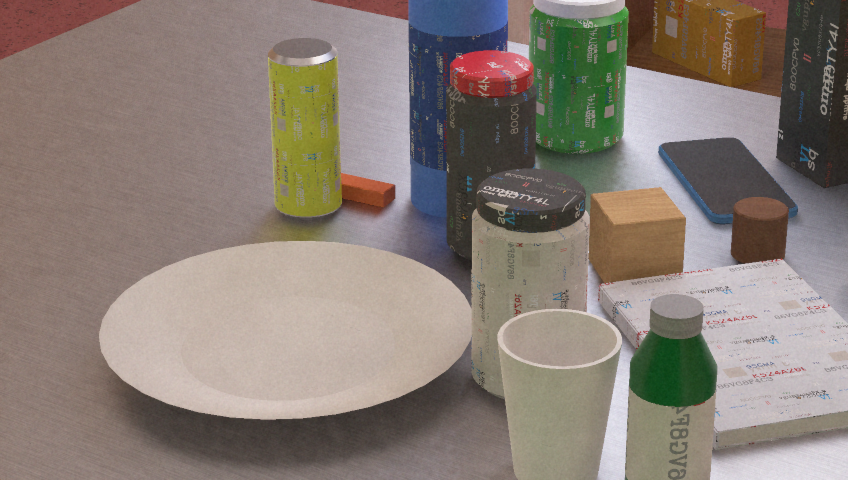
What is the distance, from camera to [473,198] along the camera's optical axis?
54.38 inches

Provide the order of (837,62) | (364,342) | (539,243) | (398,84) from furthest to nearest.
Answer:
(398,84) → (837,62) → (364,342) → (539,243)

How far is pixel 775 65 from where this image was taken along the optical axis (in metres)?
2.689

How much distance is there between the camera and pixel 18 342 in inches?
51.32

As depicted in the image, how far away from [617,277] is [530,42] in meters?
0.295

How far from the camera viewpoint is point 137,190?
5.022 ft

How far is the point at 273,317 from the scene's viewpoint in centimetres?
132.5

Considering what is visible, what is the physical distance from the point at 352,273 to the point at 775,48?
1527 mm

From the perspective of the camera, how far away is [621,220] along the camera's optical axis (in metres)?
1.345

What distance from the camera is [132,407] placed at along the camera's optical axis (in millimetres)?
1224

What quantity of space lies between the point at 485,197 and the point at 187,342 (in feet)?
0.814

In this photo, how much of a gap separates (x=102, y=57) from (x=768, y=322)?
2.571 feet

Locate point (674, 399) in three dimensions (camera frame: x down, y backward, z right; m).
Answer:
(0.090, -1.072, 0.142)

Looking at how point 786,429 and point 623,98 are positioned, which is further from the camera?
point 623,98

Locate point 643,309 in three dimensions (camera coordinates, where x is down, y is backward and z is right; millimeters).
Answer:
(48, -1312, 152)

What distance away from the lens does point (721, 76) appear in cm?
262.3

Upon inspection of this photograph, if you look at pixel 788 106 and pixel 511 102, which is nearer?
pixel 511 102
